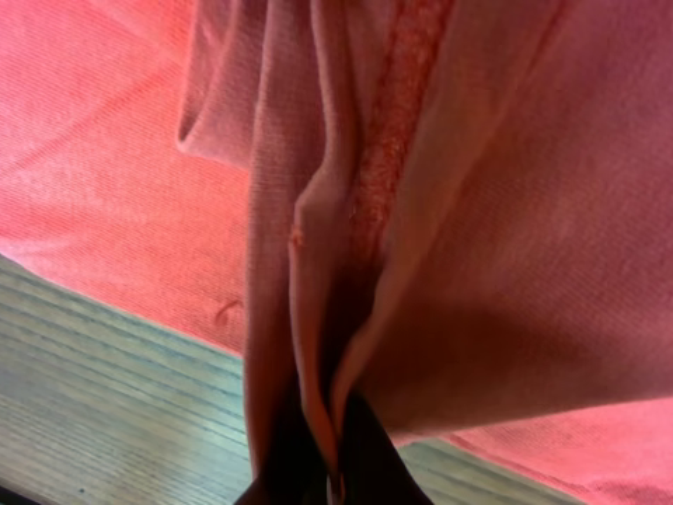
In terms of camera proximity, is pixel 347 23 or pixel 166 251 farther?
pixel 166 251

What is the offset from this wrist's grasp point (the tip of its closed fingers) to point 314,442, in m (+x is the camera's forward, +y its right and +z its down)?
(-0.025, -0.003, -0.005)

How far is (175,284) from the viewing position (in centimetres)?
11.4

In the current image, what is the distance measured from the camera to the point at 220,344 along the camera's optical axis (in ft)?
0.403

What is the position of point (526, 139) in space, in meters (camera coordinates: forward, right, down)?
(0.080, 0.033, -0.020)

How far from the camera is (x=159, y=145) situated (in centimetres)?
9.4

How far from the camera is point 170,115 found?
8.9cm

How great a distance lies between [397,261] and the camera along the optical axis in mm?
92

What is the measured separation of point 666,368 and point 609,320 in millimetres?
16

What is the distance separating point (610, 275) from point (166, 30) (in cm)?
9.3

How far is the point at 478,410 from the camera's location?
10.5 cm

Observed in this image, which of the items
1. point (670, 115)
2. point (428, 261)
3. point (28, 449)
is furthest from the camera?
point (28, 449)

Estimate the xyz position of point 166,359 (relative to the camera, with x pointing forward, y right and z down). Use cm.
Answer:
(13.9, -5.2, 3.3)

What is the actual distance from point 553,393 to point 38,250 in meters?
0.127

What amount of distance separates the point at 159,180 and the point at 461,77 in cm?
6.5

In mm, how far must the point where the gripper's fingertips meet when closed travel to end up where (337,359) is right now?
12

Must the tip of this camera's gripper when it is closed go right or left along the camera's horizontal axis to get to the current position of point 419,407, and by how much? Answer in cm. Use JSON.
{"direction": "right", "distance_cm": 2.0}

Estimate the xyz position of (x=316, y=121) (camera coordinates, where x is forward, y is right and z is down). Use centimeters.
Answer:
(8.3, -0.4, -2.4)

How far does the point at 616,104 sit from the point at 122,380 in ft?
0.507

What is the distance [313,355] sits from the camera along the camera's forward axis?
9.5 cm

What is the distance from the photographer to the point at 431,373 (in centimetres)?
10.4

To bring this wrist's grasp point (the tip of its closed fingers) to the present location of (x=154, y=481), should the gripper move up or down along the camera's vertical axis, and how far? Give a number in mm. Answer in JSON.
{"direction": "down", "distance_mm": 58}

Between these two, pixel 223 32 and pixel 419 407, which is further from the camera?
pixel 419 407

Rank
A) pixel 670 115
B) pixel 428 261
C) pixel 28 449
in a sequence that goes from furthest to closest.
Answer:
pixel 28 449 > pixel 428 261 > pixel 670 115

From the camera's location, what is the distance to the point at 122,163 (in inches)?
3.84
